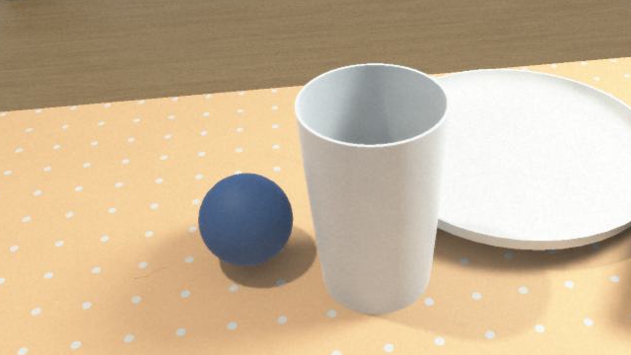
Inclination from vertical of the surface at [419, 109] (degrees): 2
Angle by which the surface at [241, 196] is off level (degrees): 21
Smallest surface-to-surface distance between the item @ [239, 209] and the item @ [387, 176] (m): 0.018
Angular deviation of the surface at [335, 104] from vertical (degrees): 2
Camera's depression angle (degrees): 38
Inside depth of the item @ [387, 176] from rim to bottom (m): 0.117
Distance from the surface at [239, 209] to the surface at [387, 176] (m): 0.107
